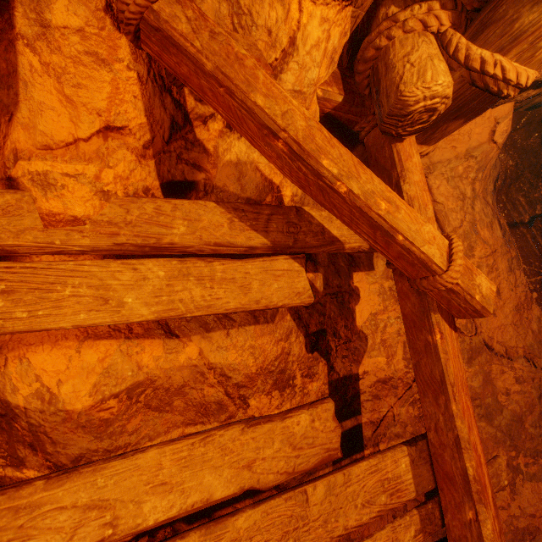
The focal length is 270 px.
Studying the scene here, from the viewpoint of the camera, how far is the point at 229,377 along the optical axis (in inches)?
56.0

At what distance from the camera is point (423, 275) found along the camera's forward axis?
1.21 metres

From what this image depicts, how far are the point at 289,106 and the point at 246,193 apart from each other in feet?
1.59

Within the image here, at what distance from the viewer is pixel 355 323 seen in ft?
6.53

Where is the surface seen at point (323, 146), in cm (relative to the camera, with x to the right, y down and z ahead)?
(20, -48, 104)

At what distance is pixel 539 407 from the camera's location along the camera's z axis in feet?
7.72

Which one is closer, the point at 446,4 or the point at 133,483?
the point at 133,483

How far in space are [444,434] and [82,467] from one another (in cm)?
148

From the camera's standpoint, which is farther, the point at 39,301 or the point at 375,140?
the point at 375,140

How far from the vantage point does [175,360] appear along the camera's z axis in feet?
4.47

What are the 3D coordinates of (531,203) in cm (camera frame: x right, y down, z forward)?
(275, -71, 287)

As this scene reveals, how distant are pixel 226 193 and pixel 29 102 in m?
0.80

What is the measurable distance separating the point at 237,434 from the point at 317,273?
1.11 metres

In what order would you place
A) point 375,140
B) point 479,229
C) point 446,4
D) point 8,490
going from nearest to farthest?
point 8,490 < point 446,4 < point 375,140 < point 479,229

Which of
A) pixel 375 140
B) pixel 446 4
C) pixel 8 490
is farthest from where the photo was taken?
pixel 375 140

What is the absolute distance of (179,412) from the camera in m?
1.36

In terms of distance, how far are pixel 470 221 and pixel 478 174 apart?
42 cm

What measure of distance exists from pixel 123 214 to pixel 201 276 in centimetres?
40

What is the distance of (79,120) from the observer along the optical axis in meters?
0.95

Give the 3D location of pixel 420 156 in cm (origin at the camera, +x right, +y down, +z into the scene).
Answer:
(92, -71, 167)

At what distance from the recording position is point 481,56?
1.12 m

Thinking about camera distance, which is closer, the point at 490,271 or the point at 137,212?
the point at 137,212

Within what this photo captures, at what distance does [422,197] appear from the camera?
1.44m
